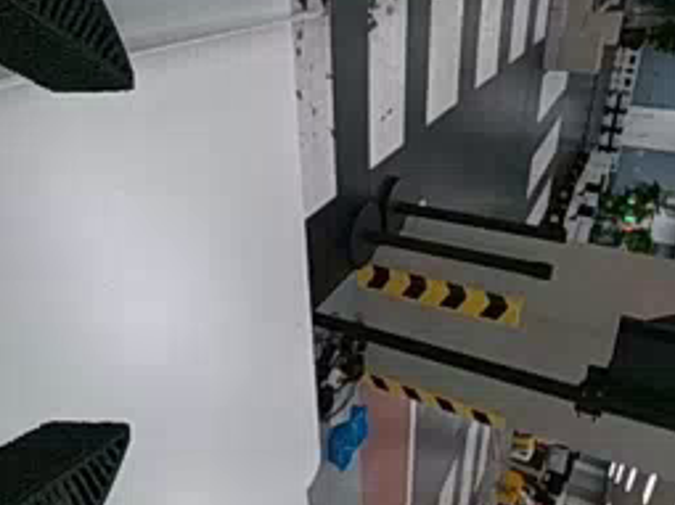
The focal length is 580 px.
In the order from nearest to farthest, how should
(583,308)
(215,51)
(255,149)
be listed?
(215,51) → (255,149) → (583,308)

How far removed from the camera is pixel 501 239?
10.605ft

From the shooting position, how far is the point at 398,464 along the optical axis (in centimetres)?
429.4

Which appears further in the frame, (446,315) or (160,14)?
(446,315)

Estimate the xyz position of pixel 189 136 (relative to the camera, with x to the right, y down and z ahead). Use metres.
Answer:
(-0.133, -0.105, 0.518)

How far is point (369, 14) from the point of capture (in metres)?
2.39

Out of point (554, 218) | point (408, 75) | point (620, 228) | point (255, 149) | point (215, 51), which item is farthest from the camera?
point (620, 228)

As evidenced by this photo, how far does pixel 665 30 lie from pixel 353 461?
13451mm

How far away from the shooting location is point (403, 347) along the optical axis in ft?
6.14

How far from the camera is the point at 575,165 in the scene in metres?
10.80

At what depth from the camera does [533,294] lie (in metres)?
2.66

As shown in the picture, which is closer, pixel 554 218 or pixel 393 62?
pixel 393 62

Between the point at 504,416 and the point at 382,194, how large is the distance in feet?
4.09

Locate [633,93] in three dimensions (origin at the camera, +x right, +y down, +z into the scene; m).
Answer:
(7.218, -3.873, 13.801)

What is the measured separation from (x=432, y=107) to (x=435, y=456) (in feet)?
11.49

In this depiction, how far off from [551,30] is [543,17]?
0.42 meters

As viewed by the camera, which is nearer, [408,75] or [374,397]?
[408,75]

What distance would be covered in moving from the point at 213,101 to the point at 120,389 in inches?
10.81

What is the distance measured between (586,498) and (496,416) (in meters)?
14.71

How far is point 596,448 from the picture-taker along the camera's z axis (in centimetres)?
257.3

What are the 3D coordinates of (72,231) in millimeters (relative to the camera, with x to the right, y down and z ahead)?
(-197, -16, 430)

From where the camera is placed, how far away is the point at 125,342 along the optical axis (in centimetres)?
50.3

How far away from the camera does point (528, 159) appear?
21.169 ft
